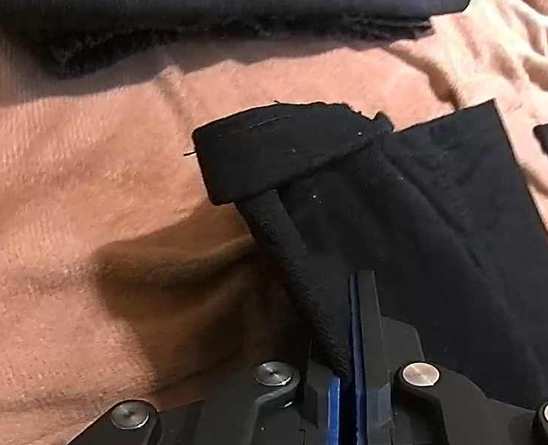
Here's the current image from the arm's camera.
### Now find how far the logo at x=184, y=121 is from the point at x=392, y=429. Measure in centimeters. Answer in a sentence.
I don't see a logo.

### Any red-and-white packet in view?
nope

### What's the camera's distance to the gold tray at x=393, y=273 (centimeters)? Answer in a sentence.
I can't answer that: there isn't a gold tray in the photo.

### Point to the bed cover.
x=39, y=228

